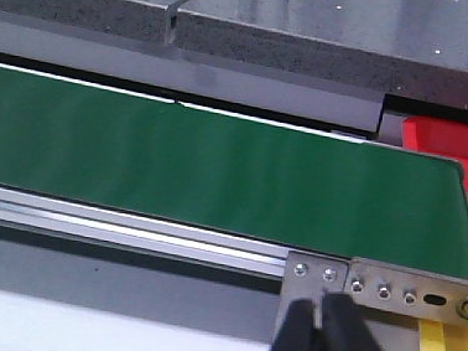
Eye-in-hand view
Prompt: Which side of centre would the green conveyor belt at x=24, y=130 appear on in a copy of this photo wrongly mirrored left-to-right twice, left or right? Return JSON.
Response: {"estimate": "left"}

Prompt: I want a half-size crop that excludes the green conveyor belt at x=24, y=130. Which half do I discard, left or right? Return JSON.
Response: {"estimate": "left"}

